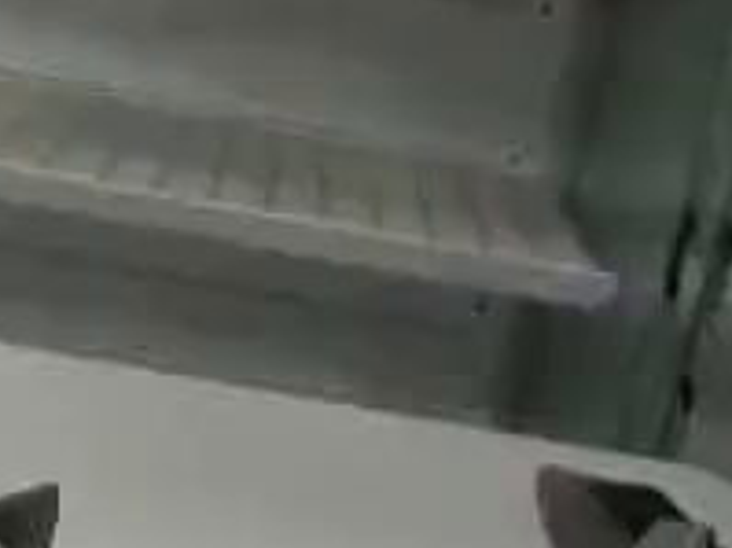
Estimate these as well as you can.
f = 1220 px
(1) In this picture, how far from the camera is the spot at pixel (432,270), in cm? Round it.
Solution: 125 centimetres.
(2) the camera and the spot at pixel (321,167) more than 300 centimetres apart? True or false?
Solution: False.
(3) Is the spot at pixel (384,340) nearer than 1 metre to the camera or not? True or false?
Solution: False.
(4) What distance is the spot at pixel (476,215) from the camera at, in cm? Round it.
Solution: 139 centimetres.
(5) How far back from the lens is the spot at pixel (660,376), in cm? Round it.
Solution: 117 centimetres.
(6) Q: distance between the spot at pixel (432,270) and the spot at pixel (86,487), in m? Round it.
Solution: 0.74 metres.
